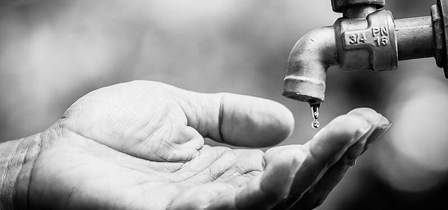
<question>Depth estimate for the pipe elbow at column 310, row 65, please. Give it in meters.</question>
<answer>0.467</answer>
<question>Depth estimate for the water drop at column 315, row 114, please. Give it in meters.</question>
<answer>0.483</answer>
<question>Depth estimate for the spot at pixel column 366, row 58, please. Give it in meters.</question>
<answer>0.461</answer>
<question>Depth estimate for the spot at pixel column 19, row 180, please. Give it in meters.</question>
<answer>0.473</answer>
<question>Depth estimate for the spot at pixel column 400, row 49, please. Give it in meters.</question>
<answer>0.459</answer>
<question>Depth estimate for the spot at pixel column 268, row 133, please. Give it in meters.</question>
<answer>0.539</answer>
